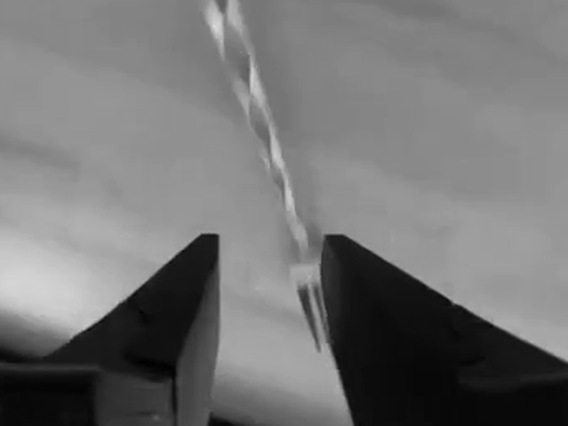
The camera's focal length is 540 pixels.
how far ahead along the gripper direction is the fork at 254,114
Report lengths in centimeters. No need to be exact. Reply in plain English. Roughly 11 centimetres.
